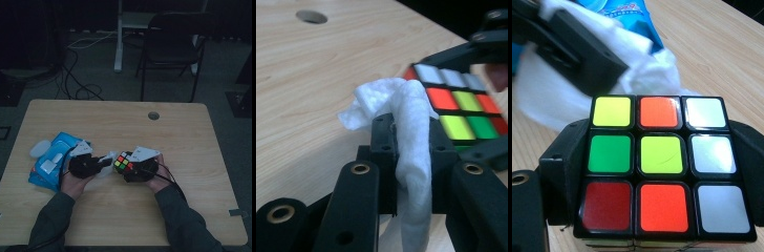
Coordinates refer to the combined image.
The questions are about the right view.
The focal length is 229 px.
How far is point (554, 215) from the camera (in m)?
0.066
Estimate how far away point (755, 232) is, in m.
0.062
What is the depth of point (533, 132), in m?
0.195
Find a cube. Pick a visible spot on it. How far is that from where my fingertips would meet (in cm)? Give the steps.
Where the fingertips would meet: at (651, 139), depth ≈ 11.2 cm
Cube: at (663, 170), depth ≈ 7.0 cm
Forward = object depth − fingertip depth = 7.0 − 11.2 = -4.2 cm
Right of the fingertips ≈ 0.1 cm
Down from the fingertips ≈ 0.7 cm
Straight-line distance = √(forward² + right² + down²) = √((-4.2)² + 0.1² + 0.7²) = 4.3 cm
